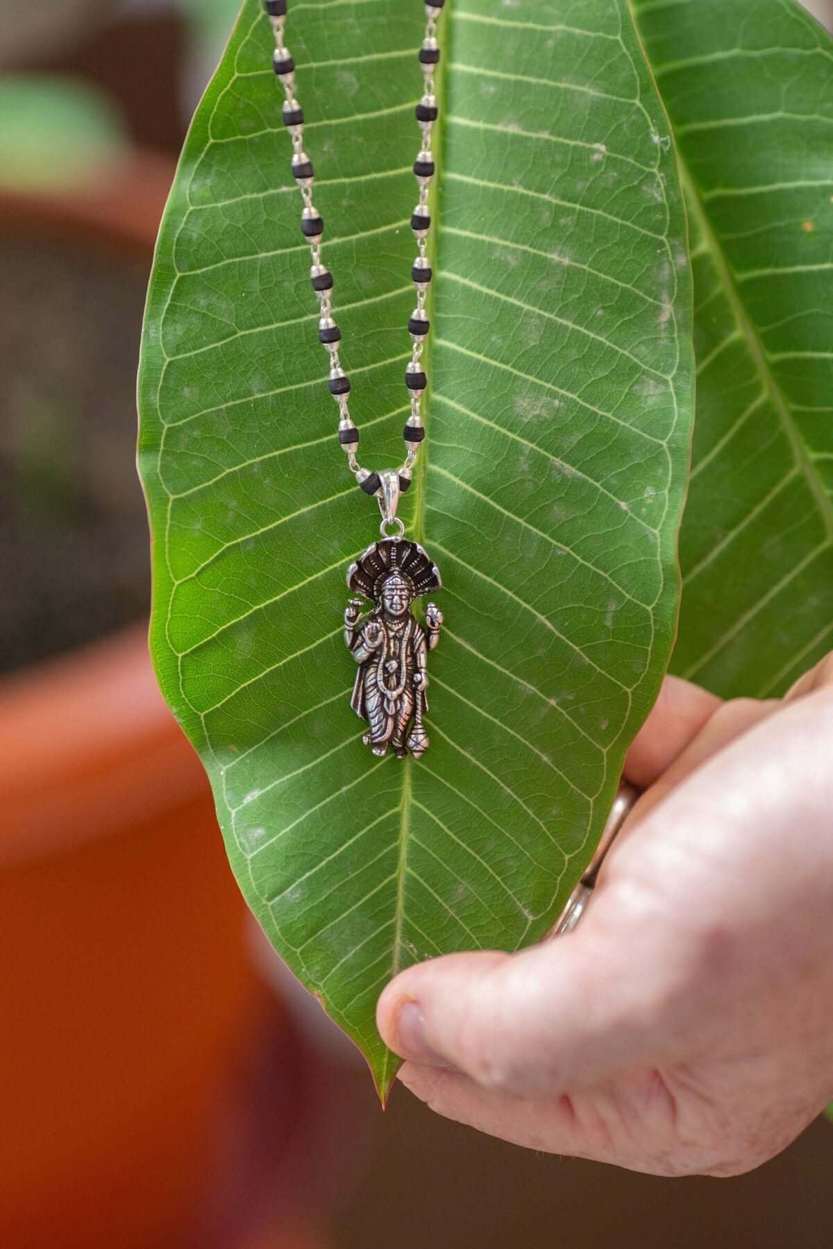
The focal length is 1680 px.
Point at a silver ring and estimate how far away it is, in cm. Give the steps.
Pixel: (596, 862)
Edges: (559, 936), (634, 786)
Apparent size = √((634 - 559)² + (936 - 786)²) = 168 px
Actual size ≈ 2.3 cm
Distance from the camera = focal length · actual size / apparent size = 1680 · 2.3 / 168 = 23.0 cm
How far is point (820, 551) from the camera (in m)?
0.226
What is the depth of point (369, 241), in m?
0.200
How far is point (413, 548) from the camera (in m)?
0.200
